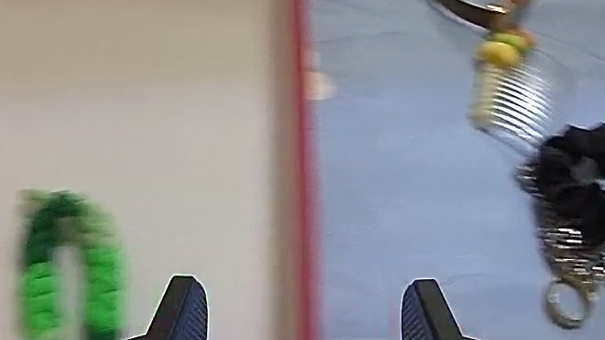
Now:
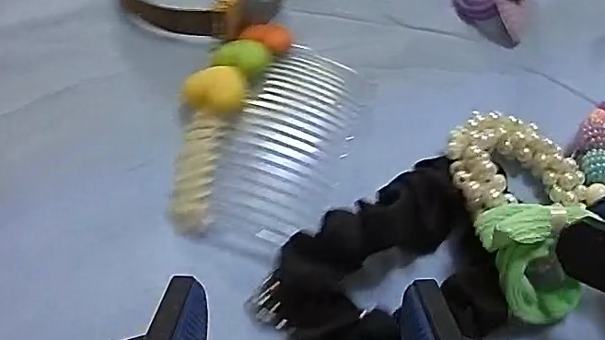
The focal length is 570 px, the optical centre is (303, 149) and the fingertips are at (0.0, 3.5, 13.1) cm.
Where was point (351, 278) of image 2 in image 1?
[575, 168]
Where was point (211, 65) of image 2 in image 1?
[495, 41]
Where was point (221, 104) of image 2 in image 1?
[505, 62]
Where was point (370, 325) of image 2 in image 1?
[590, 190]
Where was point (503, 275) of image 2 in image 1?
out of view
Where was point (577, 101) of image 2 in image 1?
out of view
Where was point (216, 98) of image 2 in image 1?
[504, 58]
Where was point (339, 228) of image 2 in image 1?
[576, 133]
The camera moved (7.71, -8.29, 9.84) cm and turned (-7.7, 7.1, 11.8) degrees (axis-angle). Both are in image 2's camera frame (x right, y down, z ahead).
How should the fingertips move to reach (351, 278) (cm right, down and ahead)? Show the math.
Match in image 1: (575, 168)
Lens distortion: large, but it has little effect on this depth
Without the rotation = (575, 168) rotated by (7.7, -7.1, -11.8) degrees = (486, 46)
Shift in y = 46 - 278 = -232 px
Pixels from centre = 46 - 149 = -103 px
Depth = (focal length * move down - pixels from centre * move ahead) / shift = (570 * (-8.29) - (-103) * 9.84) / (-232) = (-4725.3 - (-1013.52)) / (-232) = -3711.78 / (-232) = 16.0 cm
Right of the camera = (x - centre x) * depth / focal length = (351 - 303) * 16.0 / 570 = 1.3 cm
Down from the camera = (y - centre y) * depth / focal length = (278 - 149) * 16.0 / 570 = 3.6 cm
Offset = (right, down, depth) - fingertips = (1.3, 3.6, 16.0) - (0.0, 3.5, 13.1) = (1.3, 0.1, 2.9) cm
Between the fingers? no
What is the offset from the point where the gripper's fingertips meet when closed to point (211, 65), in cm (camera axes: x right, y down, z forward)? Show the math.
Match in image 1: (495, 41)
Lens distortion: too large to triangulate
Depth by eye: about 18.4 cm
Right of the camera = (x - centre x) * depth / focal length = (211 - 303) * 18.4 / 570 = -3.0 cm
Down from the camera = (y - centre y) * depth / focal length = (65 - 149) * 18.4 / 570 = -2.7 cm
Offset = (right, down, depth) - fingertips = (-3.0, -2.7, 18.4) - (0.0, 3.5, 13.1) = (-3.0, -6.2, 5.3) cm
Between the fingers? no
